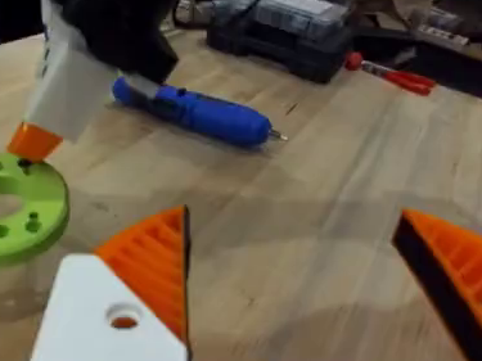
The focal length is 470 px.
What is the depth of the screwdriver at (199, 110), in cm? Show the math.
Actual size ≈ 4.6 cm
Edges: (193, 131), (205, 95)
Apparent size = √((205 − 193)² + (131 − 95)²) = 38 px
Distance = focal length × actual size ÷ apparent size = 470 × 4.6 ÷ 38 = 56.9 cm
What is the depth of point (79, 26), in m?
0.245
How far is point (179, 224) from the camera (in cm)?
18.3
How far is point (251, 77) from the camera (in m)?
0.766
